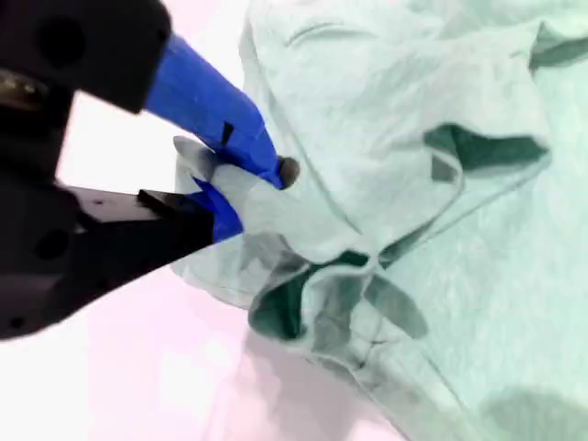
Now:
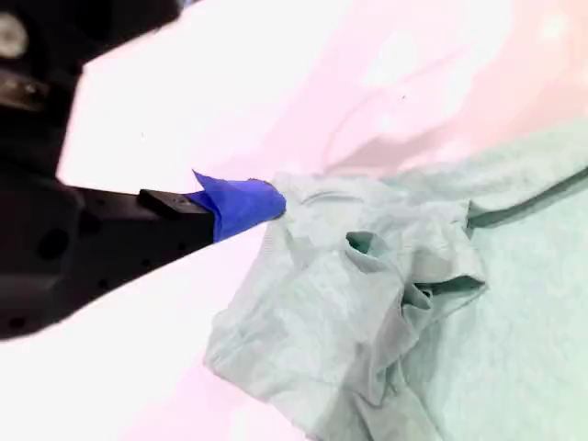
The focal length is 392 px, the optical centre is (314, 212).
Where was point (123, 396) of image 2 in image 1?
[100, 316]
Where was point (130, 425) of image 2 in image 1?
[110, 347]
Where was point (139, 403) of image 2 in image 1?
[117, 326]
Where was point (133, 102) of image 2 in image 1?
out of view
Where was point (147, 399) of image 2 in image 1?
[126, 322]
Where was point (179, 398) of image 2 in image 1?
[160, 325]
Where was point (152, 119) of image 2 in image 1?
out of view
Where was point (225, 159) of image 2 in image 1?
[196, 30]
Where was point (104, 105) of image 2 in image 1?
out of view
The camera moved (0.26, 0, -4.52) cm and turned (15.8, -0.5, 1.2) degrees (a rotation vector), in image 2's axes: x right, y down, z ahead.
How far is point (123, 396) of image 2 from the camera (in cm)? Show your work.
Same point in image 1: (100, 316)
Lens distortion: too large to triangulate
Depth by eye ≈ 22.3 cm
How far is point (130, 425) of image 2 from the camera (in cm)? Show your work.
Same point in image 1: (110, 347)
Lens distortion: too large to triangulate
Depth by eye ≈ 21.3 cm
